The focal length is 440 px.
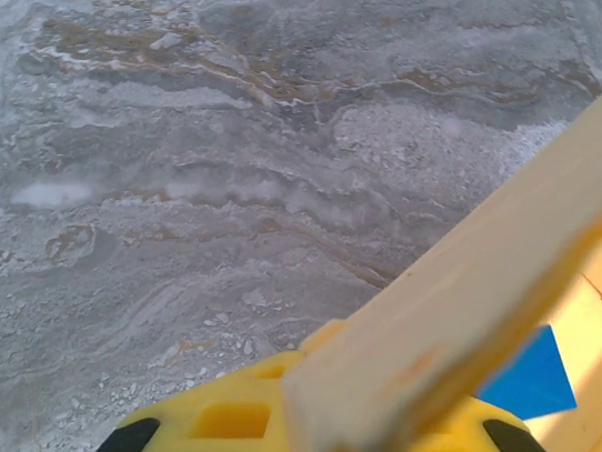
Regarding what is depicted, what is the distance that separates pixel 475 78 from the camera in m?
0.24

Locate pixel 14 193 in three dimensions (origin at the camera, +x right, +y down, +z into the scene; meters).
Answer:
(-0.129, -0.015, 0.199)

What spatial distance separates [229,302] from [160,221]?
0.05 metres

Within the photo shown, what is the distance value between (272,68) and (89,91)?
93 mm

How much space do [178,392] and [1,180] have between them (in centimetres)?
12.5

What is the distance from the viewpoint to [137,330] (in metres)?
0.19

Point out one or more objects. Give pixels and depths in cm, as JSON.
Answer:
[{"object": "blue block", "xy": [525, 379], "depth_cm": 16.4}]

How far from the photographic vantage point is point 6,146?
8.06 inches

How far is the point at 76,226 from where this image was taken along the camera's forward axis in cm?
19.7

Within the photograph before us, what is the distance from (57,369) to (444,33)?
0.26 metres

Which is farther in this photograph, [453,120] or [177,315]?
[453,120]

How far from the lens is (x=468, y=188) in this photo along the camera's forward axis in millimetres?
222

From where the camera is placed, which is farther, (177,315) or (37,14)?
(37,14)

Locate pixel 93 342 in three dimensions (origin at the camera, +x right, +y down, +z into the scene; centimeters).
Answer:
(-8.6, 4.9, 18.5)

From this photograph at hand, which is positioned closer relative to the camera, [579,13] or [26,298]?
[26,298]

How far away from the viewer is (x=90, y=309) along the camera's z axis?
188mm

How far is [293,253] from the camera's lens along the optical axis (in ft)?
0.67

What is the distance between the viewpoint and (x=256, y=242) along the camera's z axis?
0.20 metres
